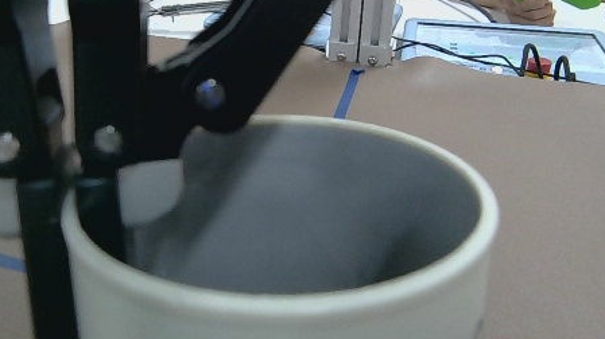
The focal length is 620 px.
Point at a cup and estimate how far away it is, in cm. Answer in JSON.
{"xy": [307, 268], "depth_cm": 16.7}
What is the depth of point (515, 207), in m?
0.43
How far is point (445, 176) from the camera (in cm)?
14.2
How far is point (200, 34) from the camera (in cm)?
12.5
